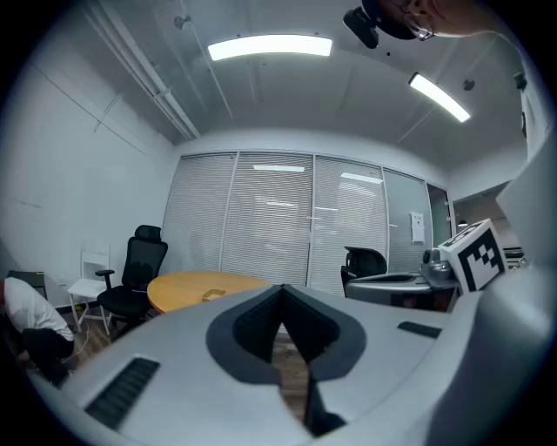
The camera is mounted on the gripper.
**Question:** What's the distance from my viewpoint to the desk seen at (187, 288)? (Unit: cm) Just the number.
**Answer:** 68.6

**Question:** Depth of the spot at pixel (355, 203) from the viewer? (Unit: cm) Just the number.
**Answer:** 147.0

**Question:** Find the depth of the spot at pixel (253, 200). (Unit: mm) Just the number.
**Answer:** 1517

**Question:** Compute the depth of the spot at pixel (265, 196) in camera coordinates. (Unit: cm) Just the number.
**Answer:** 152.0

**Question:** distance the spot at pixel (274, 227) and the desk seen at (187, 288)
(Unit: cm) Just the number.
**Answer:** 101.2

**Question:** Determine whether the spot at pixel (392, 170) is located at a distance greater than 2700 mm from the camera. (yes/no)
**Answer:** no

